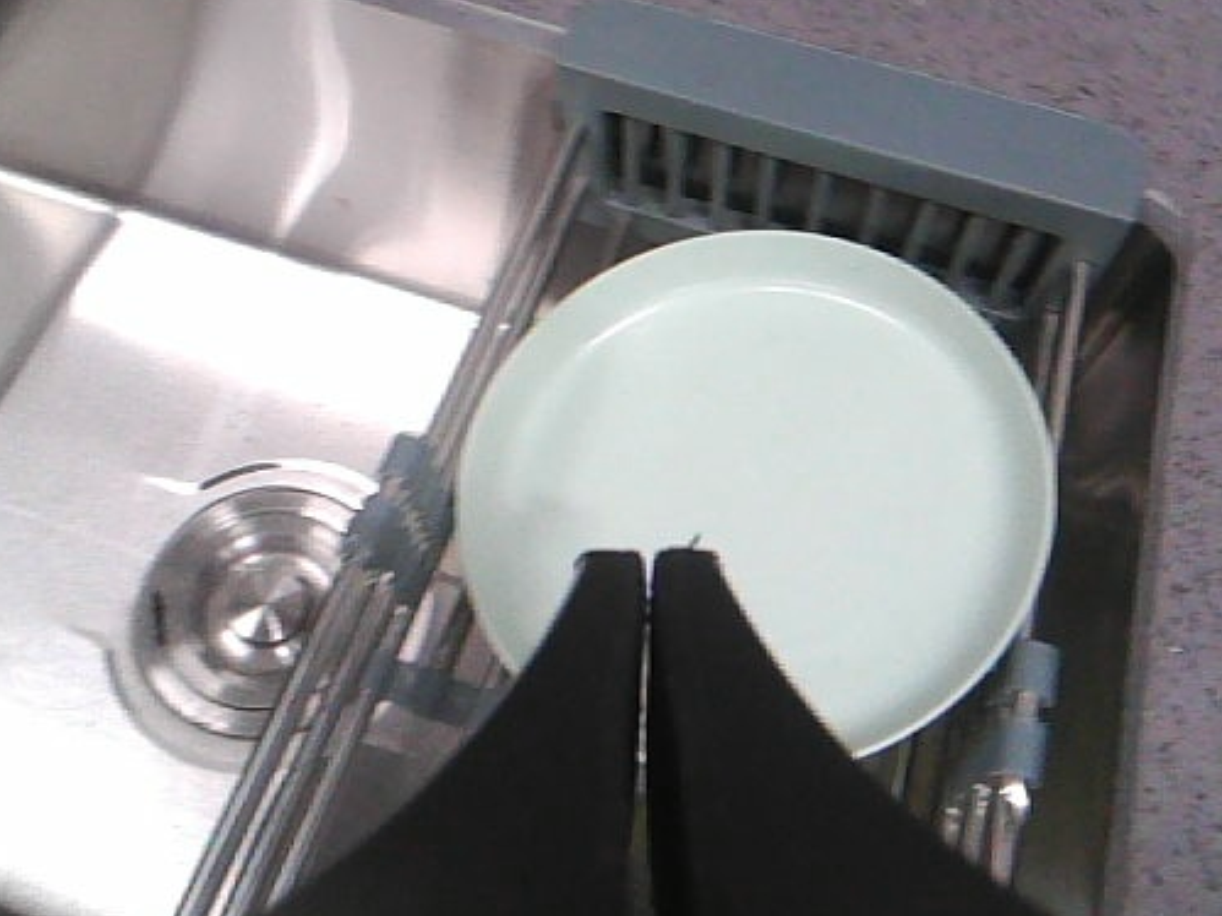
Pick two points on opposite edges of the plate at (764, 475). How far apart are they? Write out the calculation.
Real span ≈ 17.4 cm
Opposite edges: (481, 405), (1049, 547)
Span in pixels = √((1049 - 481)² + (547 - 405)²) = 585 px
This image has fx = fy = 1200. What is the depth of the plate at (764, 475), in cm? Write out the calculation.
Depth = focal length · real span / span in pixels = 1200 · 17.4 / 585 = 35.7 cm
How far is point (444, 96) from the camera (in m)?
0.450
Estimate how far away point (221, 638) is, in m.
0.501
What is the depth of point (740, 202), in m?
0.439
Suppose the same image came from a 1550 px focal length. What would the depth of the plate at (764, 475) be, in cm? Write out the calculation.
Depth = focal length · real span / span in pixels = 1550 · 17.4 / 585 = 46.1 cm
